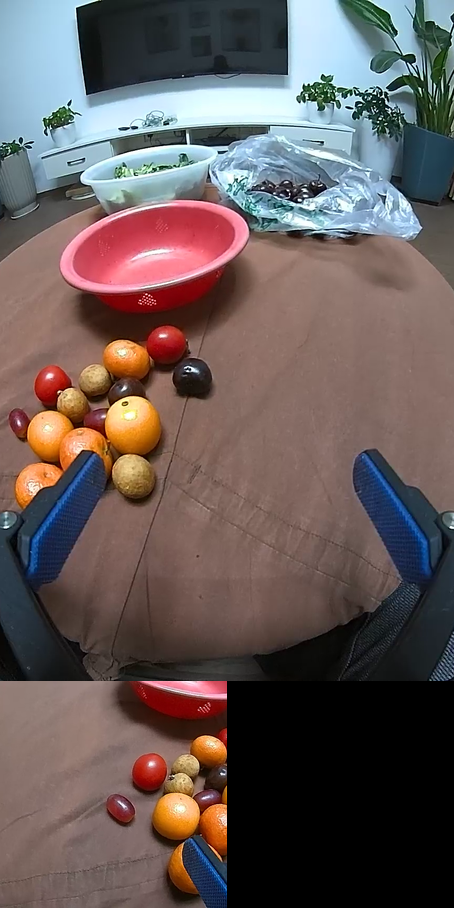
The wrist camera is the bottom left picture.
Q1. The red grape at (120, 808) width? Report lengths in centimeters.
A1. 2.8 cm

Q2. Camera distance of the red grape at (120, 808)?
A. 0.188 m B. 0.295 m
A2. A

